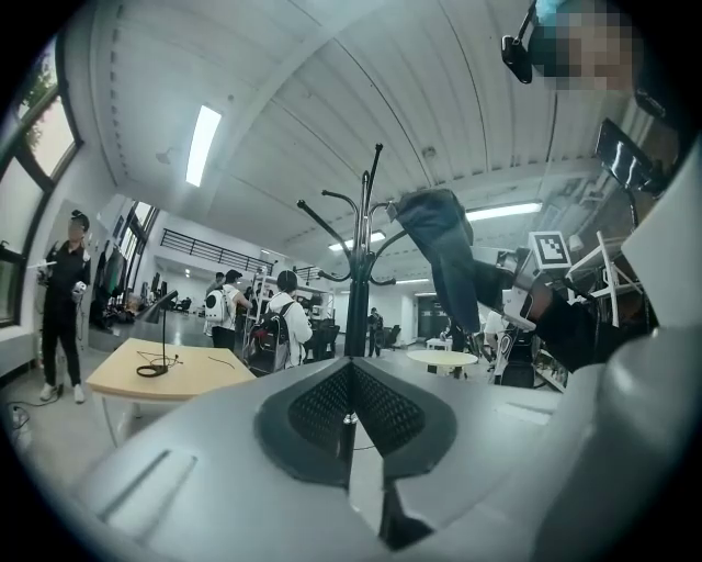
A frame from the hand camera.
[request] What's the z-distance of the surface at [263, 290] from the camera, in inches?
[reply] Approx. 114.9 in
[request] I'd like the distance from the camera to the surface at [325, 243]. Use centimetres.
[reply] Approx. 339.5 cm
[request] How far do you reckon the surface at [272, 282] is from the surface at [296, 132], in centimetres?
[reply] Approx. 265.8 cm
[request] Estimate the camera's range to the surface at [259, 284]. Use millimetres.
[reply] Approx. 3059 mm
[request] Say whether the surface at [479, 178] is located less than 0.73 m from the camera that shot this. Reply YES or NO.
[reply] NO
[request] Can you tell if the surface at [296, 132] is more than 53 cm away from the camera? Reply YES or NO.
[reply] YES
